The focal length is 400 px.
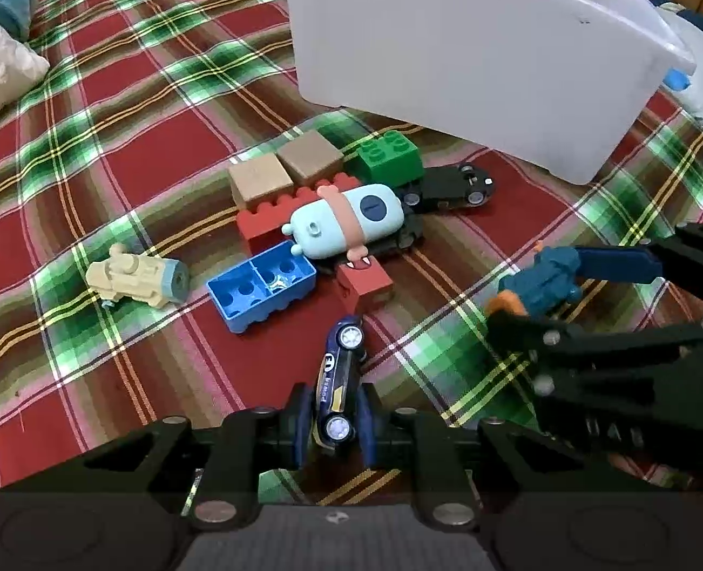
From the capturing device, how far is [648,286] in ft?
0.742

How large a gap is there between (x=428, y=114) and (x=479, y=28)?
82 mm

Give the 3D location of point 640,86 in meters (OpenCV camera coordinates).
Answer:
(0.173, -0.120, 0.172)

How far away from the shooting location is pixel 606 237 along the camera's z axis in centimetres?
23.4

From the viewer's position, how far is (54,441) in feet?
0.517

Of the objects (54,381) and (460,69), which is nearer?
(54,381)

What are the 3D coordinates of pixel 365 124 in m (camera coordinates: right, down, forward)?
(0.011, -0.115, 0.273)

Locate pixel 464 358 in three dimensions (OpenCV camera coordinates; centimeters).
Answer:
(5.7, 3.6, 19.4)

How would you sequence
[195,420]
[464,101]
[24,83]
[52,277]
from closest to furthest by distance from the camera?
[195,420] < [52,277] < [464,101] < [24,83]

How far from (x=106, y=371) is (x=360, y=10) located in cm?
25.3

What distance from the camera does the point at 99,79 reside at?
0.315 m

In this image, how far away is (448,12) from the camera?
0.609 feet

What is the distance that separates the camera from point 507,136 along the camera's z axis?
0.254 metres

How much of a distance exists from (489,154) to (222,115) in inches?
7.87

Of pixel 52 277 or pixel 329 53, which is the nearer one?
pixel 52 277

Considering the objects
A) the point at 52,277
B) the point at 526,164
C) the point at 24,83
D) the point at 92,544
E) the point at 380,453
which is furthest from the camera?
the point at 24,83

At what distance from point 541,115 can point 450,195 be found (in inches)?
3.54

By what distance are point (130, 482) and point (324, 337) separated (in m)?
0.139

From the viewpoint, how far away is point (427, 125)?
273 millimetres

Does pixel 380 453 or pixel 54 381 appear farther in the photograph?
pixel 54 381

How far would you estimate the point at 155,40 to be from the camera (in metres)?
0.350

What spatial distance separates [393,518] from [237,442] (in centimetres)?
4.2

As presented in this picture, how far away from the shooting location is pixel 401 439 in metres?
0.099
